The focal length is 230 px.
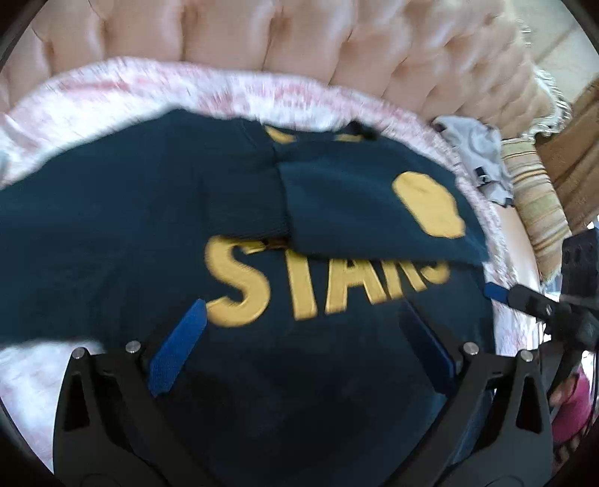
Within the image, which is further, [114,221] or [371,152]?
[371,152]

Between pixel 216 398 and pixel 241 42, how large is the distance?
1.349 feet

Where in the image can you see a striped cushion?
(535, 202)

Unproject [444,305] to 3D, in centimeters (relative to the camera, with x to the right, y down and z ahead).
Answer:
(12.7, 6.3, 17.2)

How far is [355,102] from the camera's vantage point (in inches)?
12.89

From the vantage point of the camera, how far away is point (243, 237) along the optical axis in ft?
0.47

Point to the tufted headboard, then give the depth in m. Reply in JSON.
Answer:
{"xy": [300, 41], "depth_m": 0.268}

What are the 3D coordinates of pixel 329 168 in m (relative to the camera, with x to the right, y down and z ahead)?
(0.021, -0.053, 0.178)

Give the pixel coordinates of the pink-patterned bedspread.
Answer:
(124, 90)

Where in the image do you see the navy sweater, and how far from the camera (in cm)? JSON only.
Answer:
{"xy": [112, 232], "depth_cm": 11.0}

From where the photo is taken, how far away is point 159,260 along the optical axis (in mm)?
118

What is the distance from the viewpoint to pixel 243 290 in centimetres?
13.4

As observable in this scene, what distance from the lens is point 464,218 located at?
204 mm

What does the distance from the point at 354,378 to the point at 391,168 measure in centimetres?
17.8

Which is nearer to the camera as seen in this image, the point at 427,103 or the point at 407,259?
the point at 407,259

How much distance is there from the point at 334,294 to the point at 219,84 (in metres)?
0.29

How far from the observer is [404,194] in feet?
0.61

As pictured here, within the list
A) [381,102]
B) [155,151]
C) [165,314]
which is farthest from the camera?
[381,102]

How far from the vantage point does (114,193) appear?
11.4 centimetres

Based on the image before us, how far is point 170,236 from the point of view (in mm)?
126

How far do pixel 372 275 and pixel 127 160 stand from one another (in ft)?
0.66
